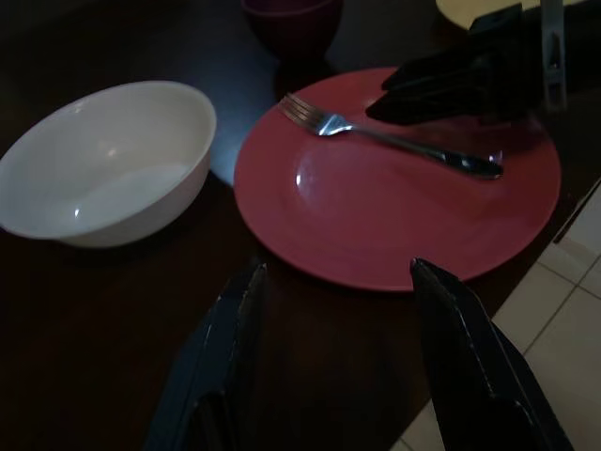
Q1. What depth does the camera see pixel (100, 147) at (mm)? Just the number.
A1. 289

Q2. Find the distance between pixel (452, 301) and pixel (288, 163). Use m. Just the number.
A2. 0.207

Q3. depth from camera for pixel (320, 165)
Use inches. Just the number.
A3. 10.8

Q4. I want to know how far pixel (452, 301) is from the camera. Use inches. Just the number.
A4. 3.3

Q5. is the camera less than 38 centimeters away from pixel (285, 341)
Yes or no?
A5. Yes

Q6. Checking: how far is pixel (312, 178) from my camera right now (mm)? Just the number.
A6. 268

